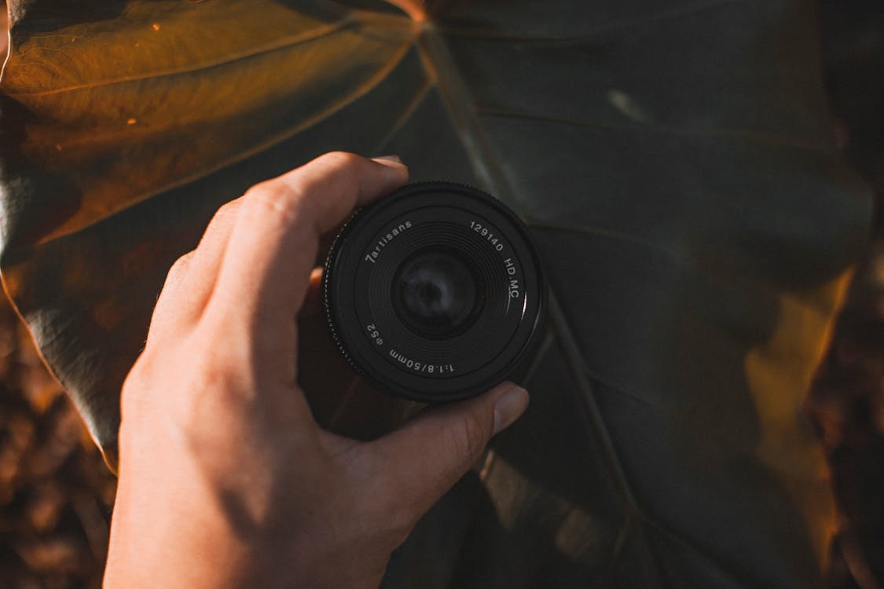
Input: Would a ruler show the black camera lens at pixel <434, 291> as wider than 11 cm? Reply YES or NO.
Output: NO
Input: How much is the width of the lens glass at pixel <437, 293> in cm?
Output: That'd be about 2.4 cm.
